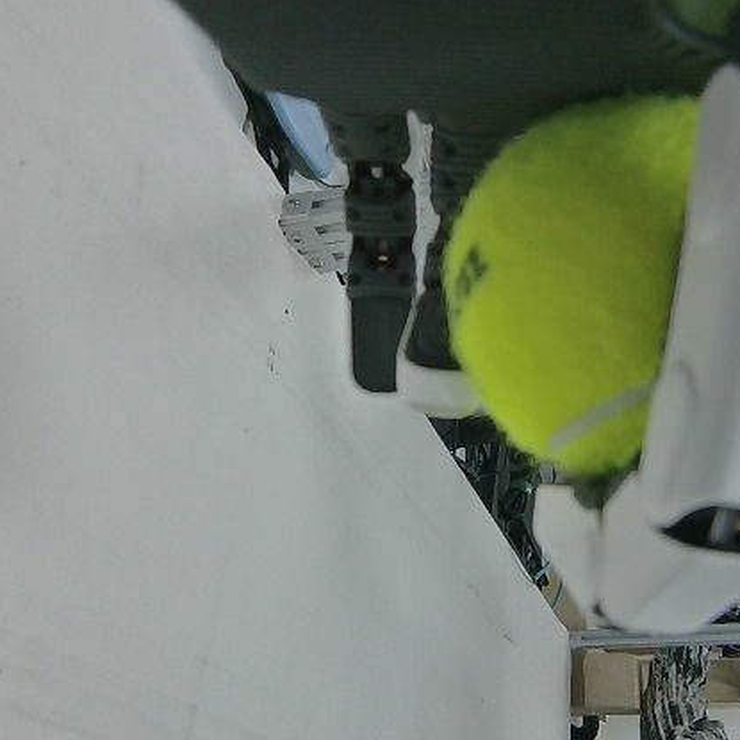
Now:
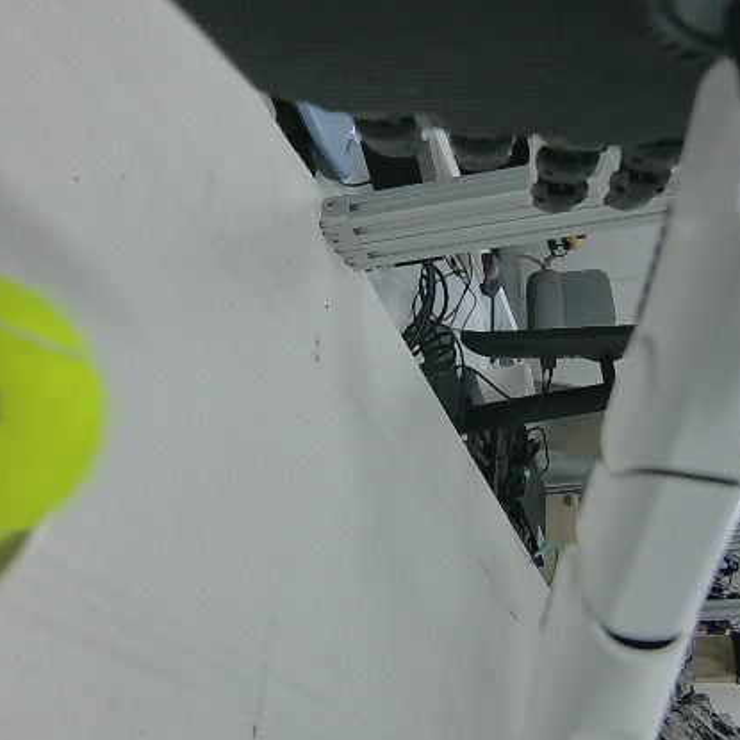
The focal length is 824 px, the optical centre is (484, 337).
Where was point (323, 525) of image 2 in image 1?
[274, 548]
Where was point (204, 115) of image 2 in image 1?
[134, 98]
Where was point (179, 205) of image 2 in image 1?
[97, 196]
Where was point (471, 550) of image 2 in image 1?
[458, 571]
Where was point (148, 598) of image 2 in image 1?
[37, 636]
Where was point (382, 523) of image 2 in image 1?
[349, 544]
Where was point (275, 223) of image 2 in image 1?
[223, 220]
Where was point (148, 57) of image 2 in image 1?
[63, 32]
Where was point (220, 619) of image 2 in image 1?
[134, 657]
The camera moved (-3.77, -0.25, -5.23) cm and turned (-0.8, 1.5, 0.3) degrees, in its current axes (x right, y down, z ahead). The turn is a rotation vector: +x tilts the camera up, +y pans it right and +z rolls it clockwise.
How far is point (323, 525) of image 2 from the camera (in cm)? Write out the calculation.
Same point in image 1: (274, 548)
Lens distortion: small
Corrected for the turn = (274, 548) rotated by (0.8, -1.5, -0.3) degrees = (253, 538)
Parallax in x = 253 - 323 = -70 px
Pixels from centre = 253 - 484 = -231 px
Depth = (focal length · move right - pixels from centre · move ahead) / parallax = (824 · (-3.77) - (-231) · (-5.23)) / (-70) = (-3106.48 - 1208.13) / (-70) = -4314.61 / (-70) = 61.6 cm
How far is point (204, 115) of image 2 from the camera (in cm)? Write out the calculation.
Same point in image 1: (134, 98)
Lens distortion: small
Corrected for the turn = (134, 98) rotated by (0.8, -1.5, -0.3) degrees = (105, 85)
Parallax in x = 105 - 204 = -99 px
Pixels from centre = 105 - 484 = -379 px
Depth = (focal length · move right - pixels from centre · move ahead) / parallax = (824 · (-3.77) - (-379) · (-5.23)) / (-99) = (-3106.48 - 1982.17) / (-99) = -5088.65 / (-99) = 51.4 cm
